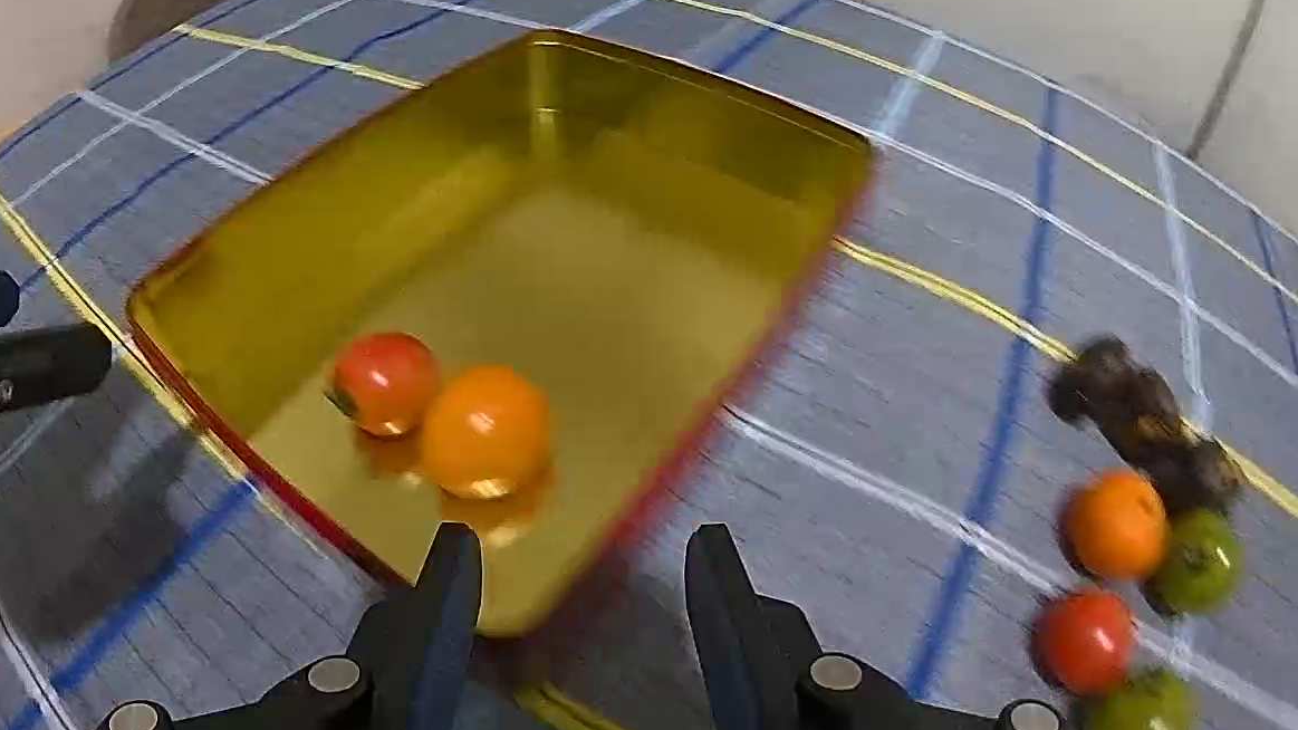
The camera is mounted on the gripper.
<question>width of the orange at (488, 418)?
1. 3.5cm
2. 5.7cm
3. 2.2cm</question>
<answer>1.</answer>
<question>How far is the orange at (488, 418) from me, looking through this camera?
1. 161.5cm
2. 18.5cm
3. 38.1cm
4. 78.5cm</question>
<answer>2.</answer>
